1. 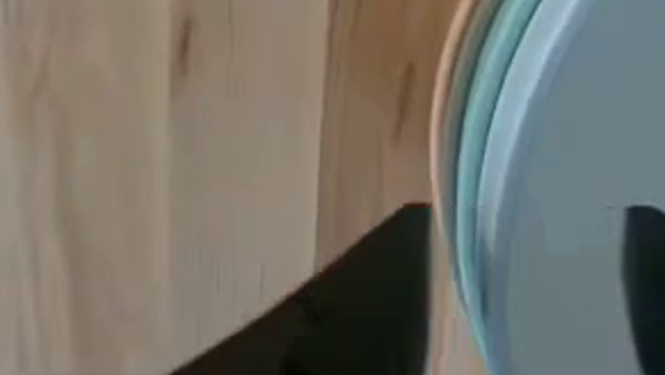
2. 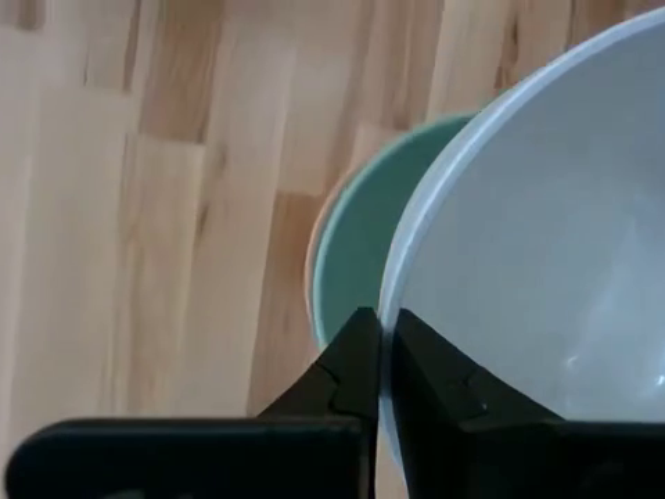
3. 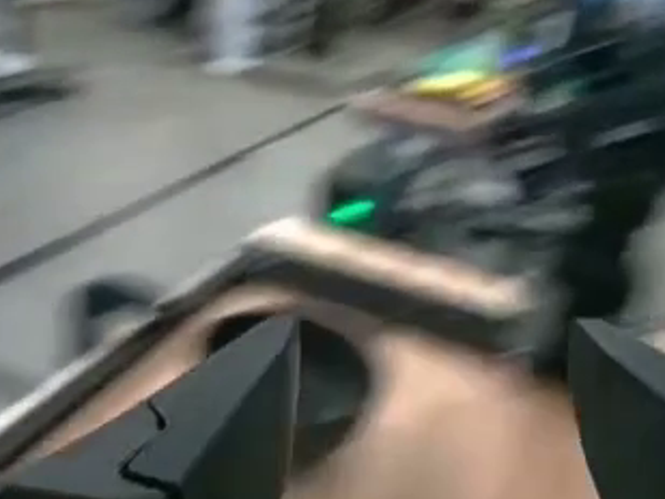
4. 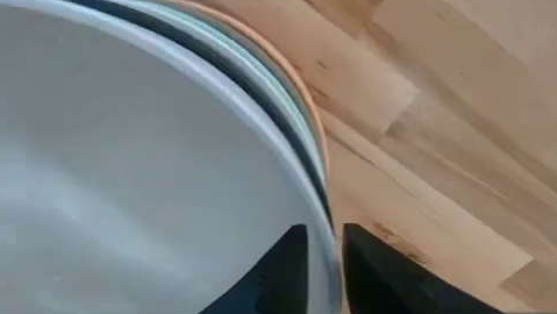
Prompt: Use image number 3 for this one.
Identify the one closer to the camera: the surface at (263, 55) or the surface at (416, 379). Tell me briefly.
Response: Going with the surface at (416, 379).

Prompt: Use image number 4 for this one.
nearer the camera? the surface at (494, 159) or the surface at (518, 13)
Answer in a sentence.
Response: The surface at (518, 13) is in front.

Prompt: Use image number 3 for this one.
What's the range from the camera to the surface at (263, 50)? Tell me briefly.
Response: 5.241 metres.

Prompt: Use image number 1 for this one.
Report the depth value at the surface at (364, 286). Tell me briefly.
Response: 0.080 metres, roughly.

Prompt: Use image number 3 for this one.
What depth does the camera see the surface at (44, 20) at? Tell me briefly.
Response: About 5.237 metres from the camera.

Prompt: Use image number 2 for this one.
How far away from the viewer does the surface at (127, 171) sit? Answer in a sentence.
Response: The surface at (127, 171) sits about 0.265 metres away.

